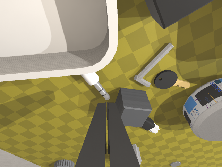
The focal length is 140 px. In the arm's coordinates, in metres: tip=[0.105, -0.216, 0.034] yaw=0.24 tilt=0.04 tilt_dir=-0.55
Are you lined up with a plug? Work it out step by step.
Plug: at (94, 81)
Where the gripper would land: (104, 70)
Offset right in the picture: about -0.010 m
Offset up in the picture: about -0.005 m
Picture right, in the arm's axes = (cos(yaw), sin(yaw)) = (cos(0.24), sin(0.24)) = (0.971, 0.238)
Picture up, in the arm's axes = (-sin(yaw), cos(yaw)) = (-0.238, 0.971)
Move = offset right * picture right + offset up * picture up = -0.010 * (0.971, 0.238) + (-0.005) * (-0.238, 0.971) = (-0.009, -0.007) m
Goal = tip + move = (0.105, -0.216) + (-0.009, -0.007) = (0.096, -0.223) m
Length of the move = sqrt((-0.009)^2 + (-0.007)^2) = 0.011 m
Lined up (within 0.02 m)? 0.011 < 0.02, so yes
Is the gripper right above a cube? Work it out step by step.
Cube: at (133, 106)
Where the gripper would land: (104, 70)
Offset right in the picture: about 0.028 m
Offset up in the picture: about -0.026 m
Picture right, in the arm's axes = (cos(yaw), sin(yaw)) = (cos(0.24), sin(0.24)) = (0.971, 0.238)
Picture up, in the arm's axes = (-sin(yaw), cos(yaw)) = (-0.238, 0.971)
Move = offset right * picture right + offset up * picture up = 0.028 * (0.971, 0.238) + (-0.026) * (-0.238, 0.971) = (0.033, -0.019) m
Goal = tip + move = (0.105, -0.216) + (0.033, -0.019) = (0.138, -0.235) m
Length of the move = sqrt(0.033^2 + (-0.019)^2) = 0.038 m
Lined up (within 0.02 m)? 0.038 >= 0.02, so no
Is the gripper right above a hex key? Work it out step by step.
Hex key: at (152, 64)
Where the gripper would land: (104, 70)
Offset right in the picture: about 0.046 m
Offset up in the picture: about 0.008 m
Picture right, in the arm's axes = (cos(yaw), sin(yaw)) = (cos(0.24), sin(0.24)) = (0.971, 0.238)
Picture up, in the arm's axes = (-sin(yaw), cos(yaw)) = (-0.238, 0.971)
Move = offset right * picture right + offset up * picture up = 0.046 * (0.971, 0.238) + 0.008 * (-0.238, 0.971) = (0.043, 0.019) m
Goal = tip + move = (0.105, -0.216) + (0.043, 0.019) = (0.148, -0.197) m
Length of the move = sqrt(0.043^2 + 0.019^2) = 0.047 m
Lined up (within 0.02 m)? 0.047 >= 0.02, so no
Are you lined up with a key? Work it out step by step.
Key: at (169, 80)
Where the gripper would land: (104, 70)
Offset right in the picture: about 0.071 m
Offset up in the picture: about -0.014 m
Picture right, in the arm's axes = (cos(yaw), sin(yaw)) = (cos(0.24), sin(0.24)) = (0.971, 0.238)
Picture up, in the arm's axes = (-sin(yaw), cos(yaw)) = (-0.238, 0.971)
Move = offset right * picture right + offset up * picture up = 0.071 * (0.971, 0.238) + (-0.014) * (-0.238, 0.971) = (0.072, 0.003) m
Goal = tip + move = (0.105, -0.216) + (0.072, 0.003) = (0.177, -0.213) m
Length of the move = sqrt(0.072^2 + 0.003^2) = 0.072 m
Lined up (within 0.02 m)? 0.072 >= 0.02, so no
